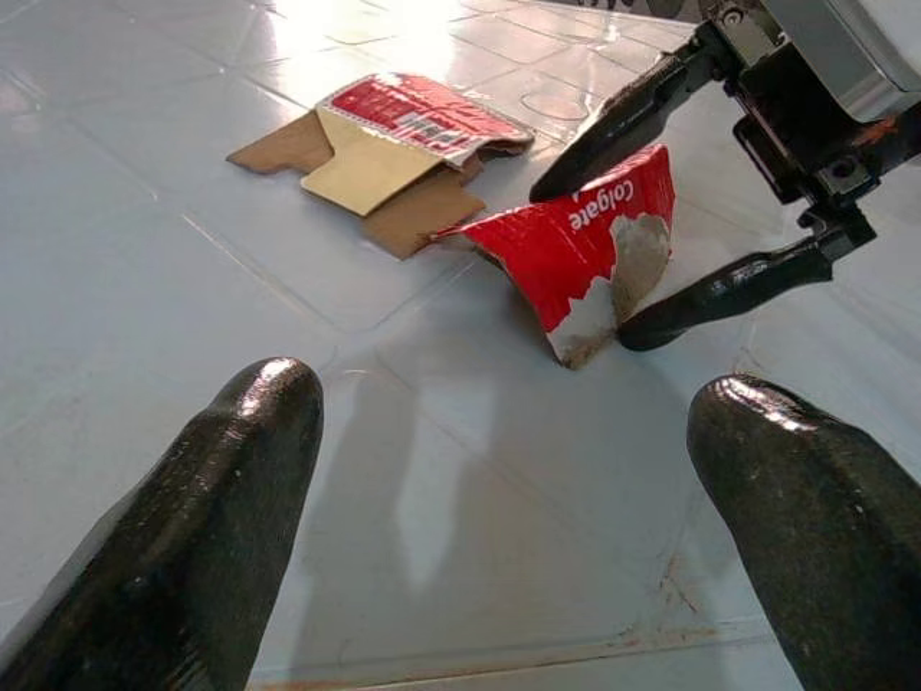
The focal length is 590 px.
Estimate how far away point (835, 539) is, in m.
0.068
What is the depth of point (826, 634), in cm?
6.9
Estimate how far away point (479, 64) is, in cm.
44.3
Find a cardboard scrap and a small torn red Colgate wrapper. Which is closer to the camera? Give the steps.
Cardboard scrap: pixel (389, 147), depth ≈ 26.4 cm
Small torn red Colgate wrapper: pixel (583, 252), depth ≈ 21.4 cm
Comparison: 21.4 < 26.4
Closer: small torn red Colgate wrapper
